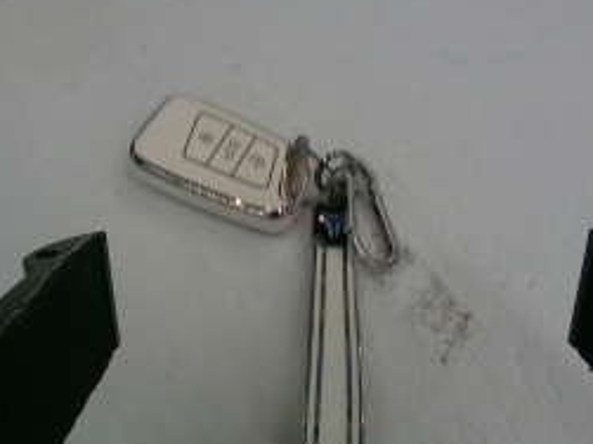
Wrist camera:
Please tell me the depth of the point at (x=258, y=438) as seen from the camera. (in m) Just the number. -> 0.156
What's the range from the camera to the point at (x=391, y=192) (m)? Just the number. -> 0.201
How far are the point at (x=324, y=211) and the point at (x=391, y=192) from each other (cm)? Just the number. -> 3.2
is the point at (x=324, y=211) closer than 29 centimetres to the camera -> Yes
